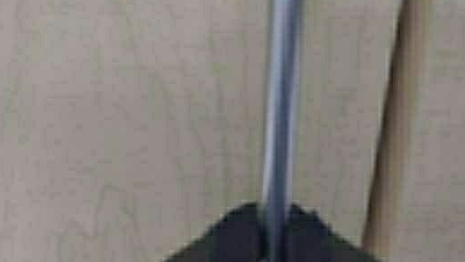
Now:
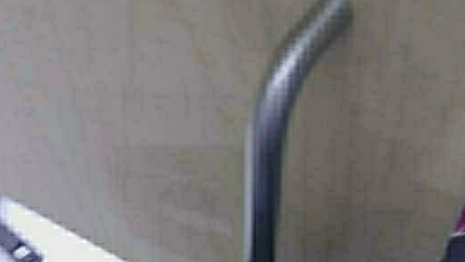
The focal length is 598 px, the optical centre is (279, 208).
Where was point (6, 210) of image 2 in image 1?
out of view
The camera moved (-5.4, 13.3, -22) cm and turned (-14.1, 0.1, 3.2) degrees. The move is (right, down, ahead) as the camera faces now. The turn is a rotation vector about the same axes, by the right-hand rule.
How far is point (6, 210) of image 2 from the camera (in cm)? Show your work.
Match in image 1: out of view, so can't triangulate
Depth by eye ≈ 71.0 cm
